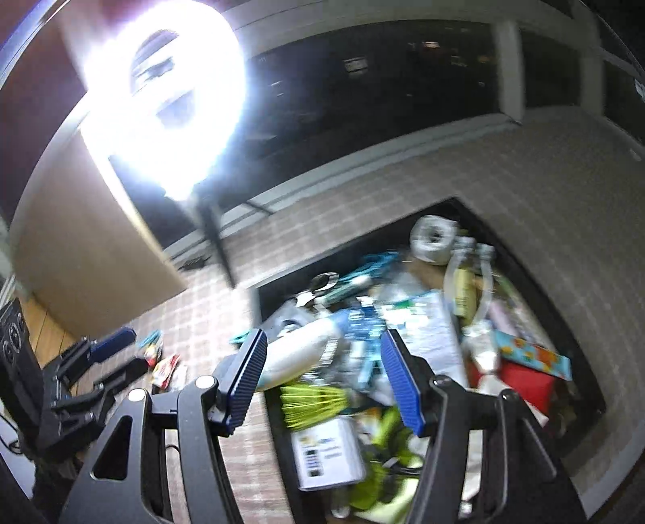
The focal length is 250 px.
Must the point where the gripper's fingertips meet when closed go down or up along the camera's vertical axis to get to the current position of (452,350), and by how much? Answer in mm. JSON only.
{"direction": "down", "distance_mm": 35}

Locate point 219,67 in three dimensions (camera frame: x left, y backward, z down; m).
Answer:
(0.138, -0.225, -0.268)

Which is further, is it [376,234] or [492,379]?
[376,234]

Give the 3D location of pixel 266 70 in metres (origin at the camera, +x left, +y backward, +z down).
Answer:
(0.110, -0.356, -0.383)

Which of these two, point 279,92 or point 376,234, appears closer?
point 376,234

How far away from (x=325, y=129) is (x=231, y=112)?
0.244 meters

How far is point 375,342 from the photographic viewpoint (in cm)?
22.8

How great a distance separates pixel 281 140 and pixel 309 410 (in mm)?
493

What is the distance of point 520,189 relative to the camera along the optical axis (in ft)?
1.075

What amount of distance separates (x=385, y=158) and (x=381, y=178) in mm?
81

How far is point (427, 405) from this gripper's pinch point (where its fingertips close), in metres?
0.071

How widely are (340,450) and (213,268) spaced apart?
397mm

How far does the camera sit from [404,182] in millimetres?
428

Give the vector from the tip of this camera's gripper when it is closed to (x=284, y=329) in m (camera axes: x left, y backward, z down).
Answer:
(0.048, -0.158, 0.037)

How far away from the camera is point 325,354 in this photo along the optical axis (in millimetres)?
233

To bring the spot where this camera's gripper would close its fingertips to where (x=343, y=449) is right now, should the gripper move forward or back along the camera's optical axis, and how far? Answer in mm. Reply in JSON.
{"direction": "forward", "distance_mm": 41}

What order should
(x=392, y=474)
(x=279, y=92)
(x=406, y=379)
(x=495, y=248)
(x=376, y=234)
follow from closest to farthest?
(x=406, y=379) → (x=392, y=474) → (x=495, y=248) → (x=376, y=234) → (x=279, y=92)

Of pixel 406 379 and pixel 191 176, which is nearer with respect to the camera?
pixel 406 379

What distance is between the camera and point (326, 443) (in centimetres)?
18.0

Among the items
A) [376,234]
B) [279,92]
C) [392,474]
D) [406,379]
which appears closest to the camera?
[406,379]

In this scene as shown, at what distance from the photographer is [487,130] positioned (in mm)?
467

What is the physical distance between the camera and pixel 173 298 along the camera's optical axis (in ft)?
1.463

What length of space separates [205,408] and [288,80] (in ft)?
1.714

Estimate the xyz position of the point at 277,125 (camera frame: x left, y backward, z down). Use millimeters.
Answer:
(97, -449, -297)

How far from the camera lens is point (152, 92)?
245 mm

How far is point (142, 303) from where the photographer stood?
43.8 centimetres

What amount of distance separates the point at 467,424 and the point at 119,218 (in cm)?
51.1
